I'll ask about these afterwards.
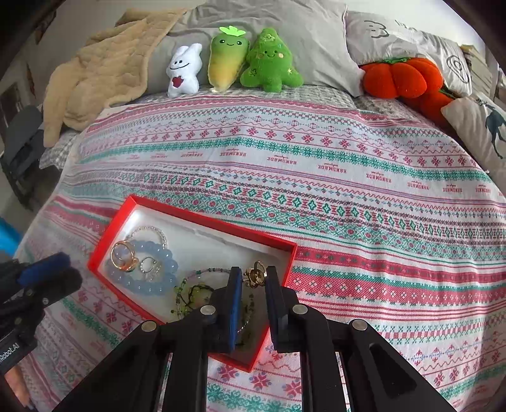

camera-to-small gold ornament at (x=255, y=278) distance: 0.12 m
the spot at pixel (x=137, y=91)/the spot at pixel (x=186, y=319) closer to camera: the spot at pixel (x=186, y=319)
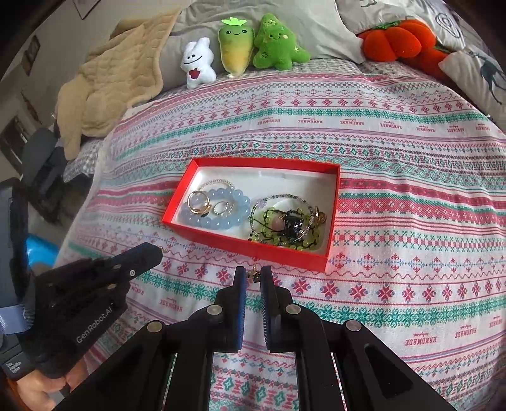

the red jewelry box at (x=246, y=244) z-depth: 0.17 m
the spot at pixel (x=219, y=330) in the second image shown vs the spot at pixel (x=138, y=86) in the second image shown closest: the spot at pixel (x=219, y=330) in the second image shown
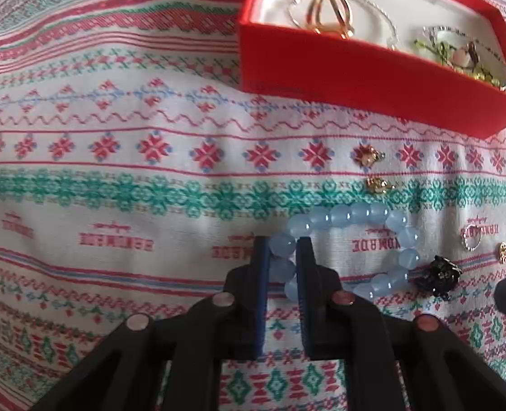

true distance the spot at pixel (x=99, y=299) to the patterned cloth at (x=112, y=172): 0.07 m
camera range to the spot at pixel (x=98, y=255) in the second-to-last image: 0.26 m
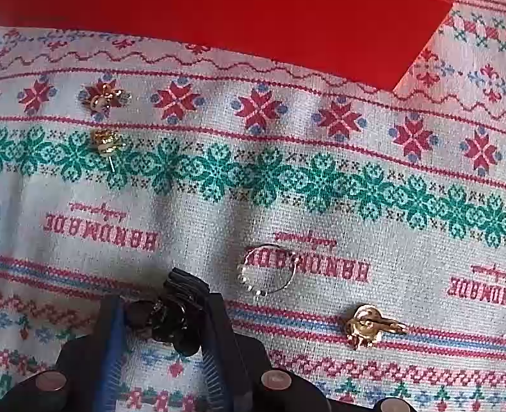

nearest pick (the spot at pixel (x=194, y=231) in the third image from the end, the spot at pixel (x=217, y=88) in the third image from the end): the spot at pixel (x=194, y=231) in the third image from the end
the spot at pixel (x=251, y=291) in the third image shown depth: 0.09 m
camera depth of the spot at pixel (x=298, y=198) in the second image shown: 0.19 m
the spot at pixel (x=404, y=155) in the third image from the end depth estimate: 0.22 m
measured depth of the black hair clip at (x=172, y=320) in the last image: 0.11 m
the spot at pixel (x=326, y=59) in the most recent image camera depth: 0.13 m
